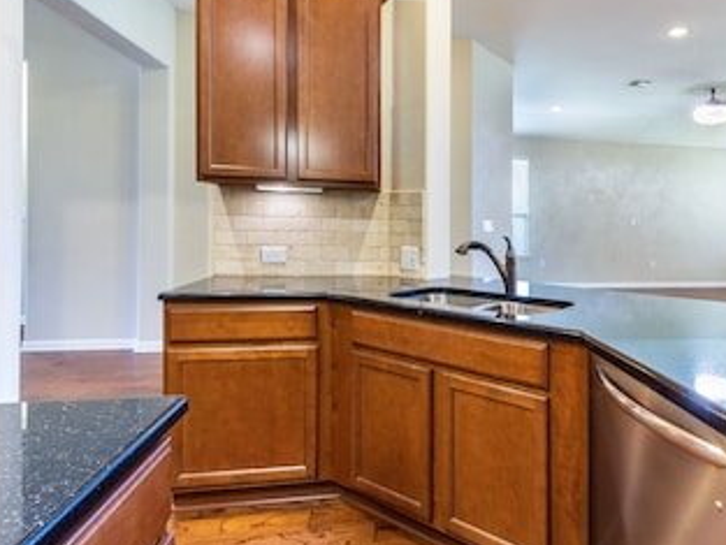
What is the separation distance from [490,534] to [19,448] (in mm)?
1523

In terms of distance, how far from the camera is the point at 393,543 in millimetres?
2369

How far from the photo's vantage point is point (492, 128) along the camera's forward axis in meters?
5.25

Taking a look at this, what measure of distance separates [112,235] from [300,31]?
136 inches

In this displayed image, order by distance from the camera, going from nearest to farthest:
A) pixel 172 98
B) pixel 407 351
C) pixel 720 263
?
pixel 407 351, pixel 172 98, pixel 720 263

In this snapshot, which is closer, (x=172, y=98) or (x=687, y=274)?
(x=172, y=98)

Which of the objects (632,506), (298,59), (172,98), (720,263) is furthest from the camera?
(720,263)

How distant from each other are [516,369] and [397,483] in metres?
0.77

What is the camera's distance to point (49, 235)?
5649mm

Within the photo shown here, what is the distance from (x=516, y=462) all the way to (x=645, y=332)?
0.61 m

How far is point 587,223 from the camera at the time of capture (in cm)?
932

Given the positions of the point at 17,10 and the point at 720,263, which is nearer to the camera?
the point at 17,10

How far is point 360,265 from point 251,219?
603mm

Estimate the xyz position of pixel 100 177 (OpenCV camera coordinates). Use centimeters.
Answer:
(-213, -85, 557)

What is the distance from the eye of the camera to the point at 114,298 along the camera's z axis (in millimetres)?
5647

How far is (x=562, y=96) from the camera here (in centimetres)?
657

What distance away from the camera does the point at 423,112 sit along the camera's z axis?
2.80 metres

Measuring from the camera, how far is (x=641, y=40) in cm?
446

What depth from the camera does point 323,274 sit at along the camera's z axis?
10.5 ft

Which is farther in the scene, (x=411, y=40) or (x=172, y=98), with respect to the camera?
(x=172, y=98)

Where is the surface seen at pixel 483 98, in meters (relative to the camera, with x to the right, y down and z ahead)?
(1.09, -1.55, 5.04)

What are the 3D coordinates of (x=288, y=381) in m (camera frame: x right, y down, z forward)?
(-0.27, 0.43, 2.65)

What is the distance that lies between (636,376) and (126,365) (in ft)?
14.4
